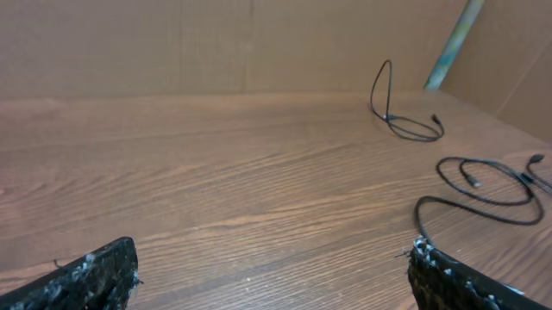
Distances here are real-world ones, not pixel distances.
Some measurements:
[INFO] point-to-point distance the spot at pixel column 431, row 21–the spot at pixel column 482, row 108: 324 mm
[INFO] the spot at pixel column 431, row 21 depth value: 824 mm
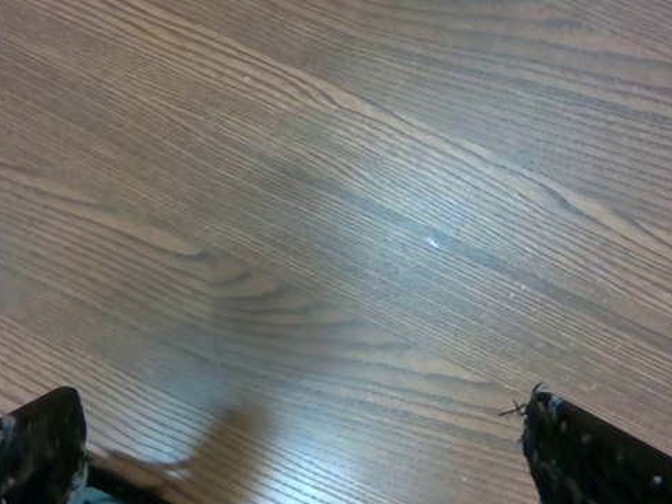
[INFO] point-to-point distance the spot at pixel column 343, row 296–the spot at pixel column 494, row 479: 193 mm
[INFO] the spot at pixel column 644, row 296 depth value: 371 mm
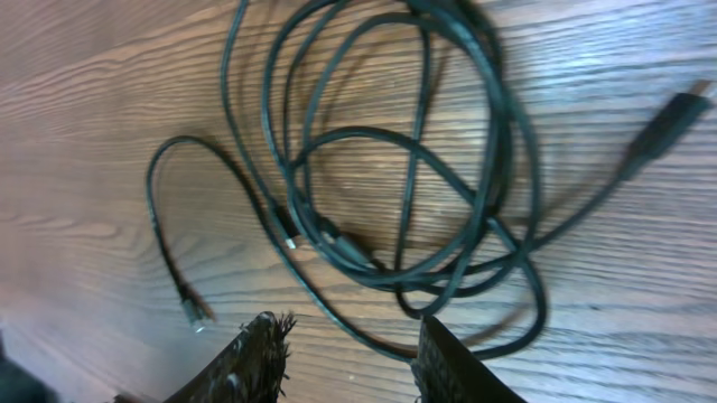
[INFO] point-to-point distance the spot at pixel column 264, row 81–the spot at pixel column 316, row 247: 106 mm
[INFO] the spot at pixel column 195, row 319 depth value: 300 mm
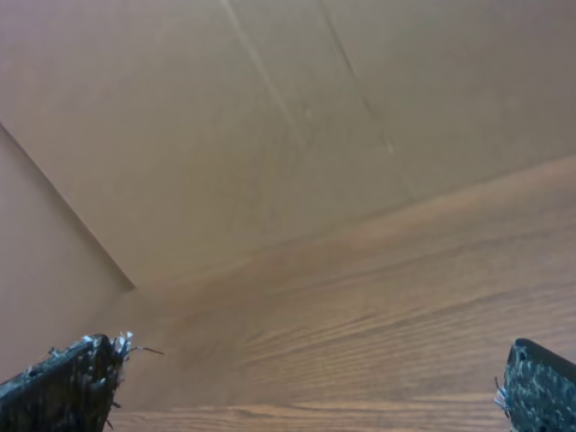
[INFO] point-to-point distance the spot at pixel column 328, row 54–the spot at pixel column 9, row 304: 896 mm
[INFO] the spot at pixel column 474, row 76 depth value: 529 mm
